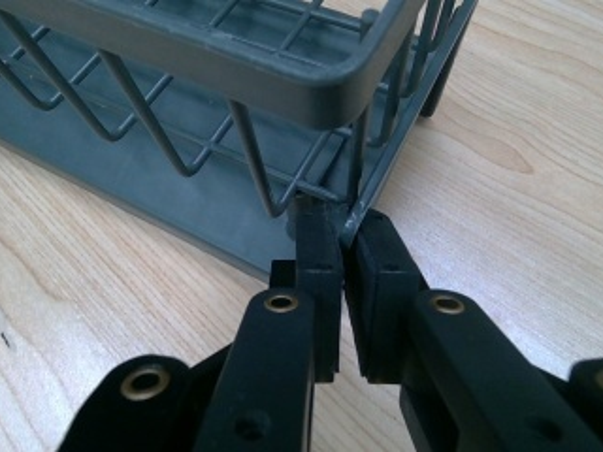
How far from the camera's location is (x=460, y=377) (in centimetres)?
5.5

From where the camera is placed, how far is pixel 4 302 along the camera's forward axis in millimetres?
148

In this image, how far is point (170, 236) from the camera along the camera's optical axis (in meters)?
0.154

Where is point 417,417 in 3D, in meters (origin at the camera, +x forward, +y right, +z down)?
(0.069, 0.020, 0.032)

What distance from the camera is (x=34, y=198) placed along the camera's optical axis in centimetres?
16.5

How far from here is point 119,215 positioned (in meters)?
0.159

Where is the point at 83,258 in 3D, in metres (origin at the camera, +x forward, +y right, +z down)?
(0.153, -0.081, 0.012)

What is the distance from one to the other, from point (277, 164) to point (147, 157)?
5.2cm

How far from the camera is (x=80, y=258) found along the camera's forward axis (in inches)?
6.01

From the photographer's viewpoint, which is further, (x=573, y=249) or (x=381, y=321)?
(x=573, y=249)

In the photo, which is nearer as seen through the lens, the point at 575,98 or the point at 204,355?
the point at 204,355

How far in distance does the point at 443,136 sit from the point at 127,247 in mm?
132

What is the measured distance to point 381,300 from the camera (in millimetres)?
75

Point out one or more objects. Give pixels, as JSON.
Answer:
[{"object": "basket", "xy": [189, 48]}]

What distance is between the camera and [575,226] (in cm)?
14.7

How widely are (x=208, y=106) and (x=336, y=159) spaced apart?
0.060 meters

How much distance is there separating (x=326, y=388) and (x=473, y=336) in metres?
0.077

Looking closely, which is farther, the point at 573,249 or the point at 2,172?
the point at 2,172
